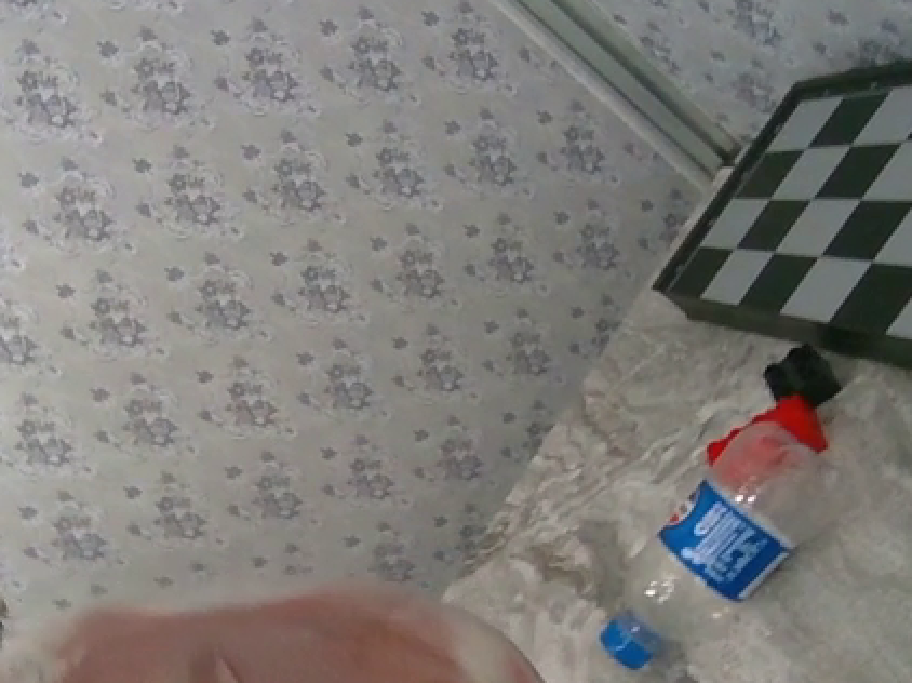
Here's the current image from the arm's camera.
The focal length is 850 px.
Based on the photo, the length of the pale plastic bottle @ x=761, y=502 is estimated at 17.2cm.
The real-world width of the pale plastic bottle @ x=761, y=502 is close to 5.6cm.
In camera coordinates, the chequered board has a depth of 48.4cm.
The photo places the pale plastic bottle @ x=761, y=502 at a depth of 43.3cm.
